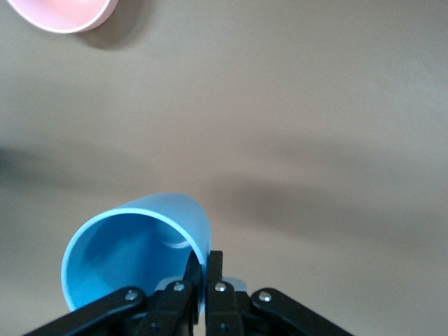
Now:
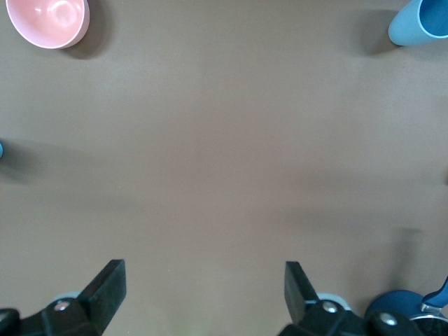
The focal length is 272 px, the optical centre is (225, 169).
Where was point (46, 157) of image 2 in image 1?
[45, 175]
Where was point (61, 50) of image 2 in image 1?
[75, 34]
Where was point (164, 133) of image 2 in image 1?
[208, 165]
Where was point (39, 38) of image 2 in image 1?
[45, 15]
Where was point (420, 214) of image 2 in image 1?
out of view
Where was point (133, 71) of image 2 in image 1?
[175, 76]
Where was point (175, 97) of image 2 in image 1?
[231, 120]
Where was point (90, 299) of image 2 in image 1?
on the gripper
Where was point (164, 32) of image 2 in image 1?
[229, 25]
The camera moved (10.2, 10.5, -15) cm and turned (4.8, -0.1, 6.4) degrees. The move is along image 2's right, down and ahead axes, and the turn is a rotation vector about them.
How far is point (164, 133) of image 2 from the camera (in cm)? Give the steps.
Same point in image 1: (208, 165)
Lens distortion: small
With the camera's turn undone = (208, 165) rotated by (-4.8, 0.1, -6.4) degrees = (209, 190)
Shift in y = 190 - 133 = 57 px
Pixels from centre = 190 - 169 = 21 px
Depth = (focal length * move down - pixels from centre * move ahead) / shift = (272 * 10.5 - 21 * (-15)) / 57 = (2856 - (-315)) / 57 = 3171 / 57 = 55.6 cm
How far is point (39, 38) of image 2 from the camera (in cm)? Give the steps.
Same point in image 1: (45, 15)
Lens distortion: small
With the camera's turn undone = (45, 15) rotated by (-4.8, 0.1, -6.4) degrees = (39, 64)
Shift in y = 64 - 38 = 26 px
Pixels from centre = 64 - 169 = -105 px
Depth = (focal length * move down - pixels from centre * move ahead) / shift = (272 * 10.5 - (-105) * (-15)) / 26 = (2856 - 1575) / 26 = 1281 / 26 = 49.3 cm
